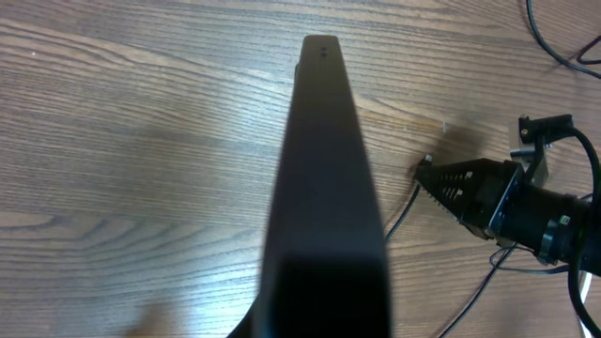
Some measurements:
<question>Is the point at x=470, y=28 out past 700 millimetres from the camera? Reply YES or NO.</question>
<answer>NO</answer>
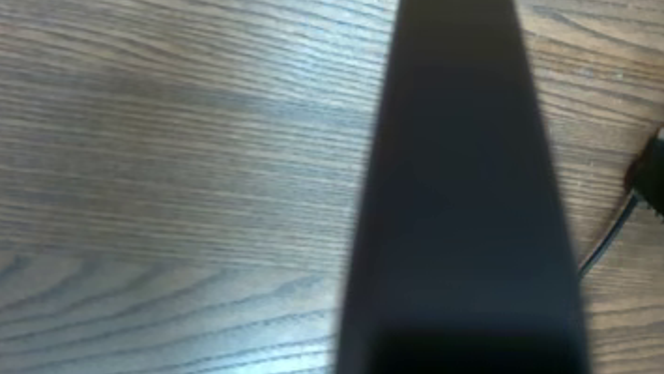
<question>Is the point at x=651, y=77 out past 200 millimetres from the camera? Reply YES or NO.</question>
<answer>YES</answer>
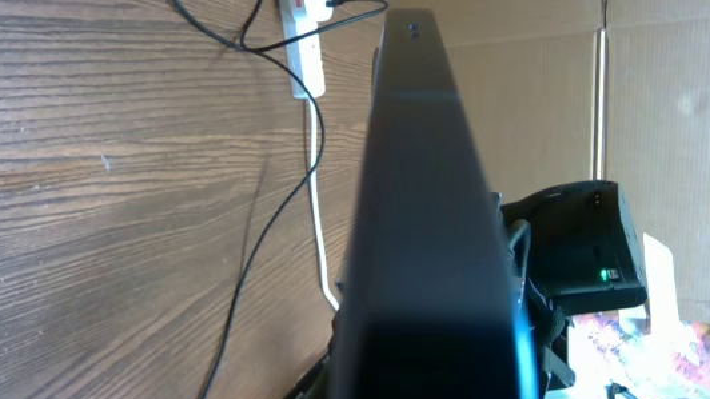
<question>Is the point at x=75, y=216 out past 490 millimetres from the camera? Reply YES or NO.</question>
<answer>NO</answer>
